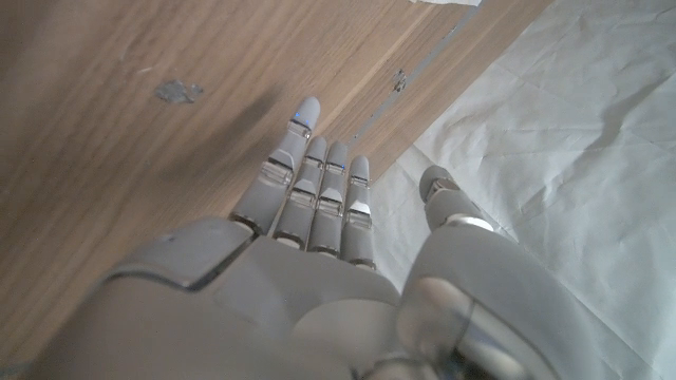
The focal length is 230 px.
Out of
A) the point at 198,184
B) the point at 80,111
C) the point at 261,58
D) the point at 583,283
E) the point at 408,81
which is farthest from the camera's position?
the point at 583,283

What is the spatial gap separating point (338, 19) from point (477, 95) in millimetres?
455

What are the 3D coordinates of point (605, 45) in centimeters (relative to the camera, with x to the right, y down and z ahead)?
(48.1, -25.7, 42.9)

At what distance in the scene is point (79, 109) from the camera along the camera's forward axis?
4.15 inches

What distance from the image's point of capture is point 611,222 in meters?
0.38

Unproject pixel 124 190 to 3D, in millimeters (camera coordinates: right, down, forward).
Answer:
(-138, -5, 149)

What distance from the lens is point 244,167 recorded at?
0.697ft

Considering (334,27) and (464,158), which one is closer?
(334,27)

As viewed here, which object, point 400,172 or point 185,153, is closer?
point 185,153

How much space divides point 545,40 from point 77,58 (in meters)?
0.69

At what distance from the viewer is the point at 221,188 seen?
21.2cm

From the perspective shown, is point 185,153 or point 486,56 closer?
point 185,153

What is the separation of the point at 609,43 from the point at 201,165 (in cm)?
68.7

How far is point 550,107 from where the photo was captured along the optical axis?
1.447 ft

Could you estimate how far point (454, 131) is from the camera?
19.86 inches

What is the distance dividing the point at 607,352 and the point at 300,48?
0.58 meters

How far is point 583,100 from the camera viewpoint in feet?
1.38

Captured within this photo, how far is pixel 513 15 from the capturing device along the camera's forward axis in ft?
1.28

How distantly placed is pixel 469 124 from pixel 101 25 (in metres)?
0.55

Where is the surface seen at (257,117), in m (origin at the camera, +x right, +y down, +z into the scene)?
(-0.065, -0.057, 0.180)

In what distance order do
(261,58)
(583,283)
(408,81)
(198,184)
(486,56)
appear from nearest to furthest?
1. (261,58)
2. (198,184)
3. (408,81)
4. (583,283)
5. (486,56)

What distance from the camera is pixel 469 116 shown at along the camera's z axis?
1.638ft
